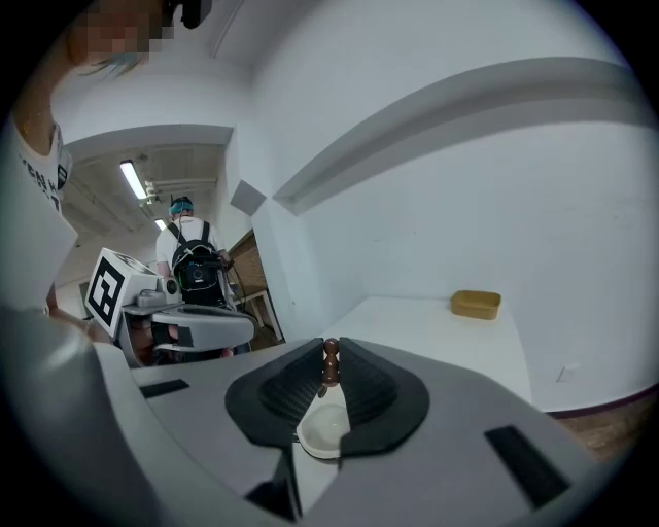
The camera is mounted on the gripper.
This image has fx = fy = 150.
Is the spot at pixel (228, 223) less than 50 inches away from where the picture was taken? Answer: No.
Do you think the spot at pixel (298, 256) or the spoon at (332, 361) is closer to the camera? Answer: The spoon at (332, 361).
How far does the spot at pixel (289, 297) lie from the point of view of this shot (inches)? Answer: 42.7 inches.
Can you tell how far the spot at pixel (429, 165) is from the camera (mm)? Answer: 482 millimetres.
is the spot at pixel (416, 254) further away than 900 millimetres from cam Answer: No.
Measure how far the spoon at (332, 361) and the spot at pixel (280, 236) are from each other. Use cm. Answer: 104.9 centimetres.
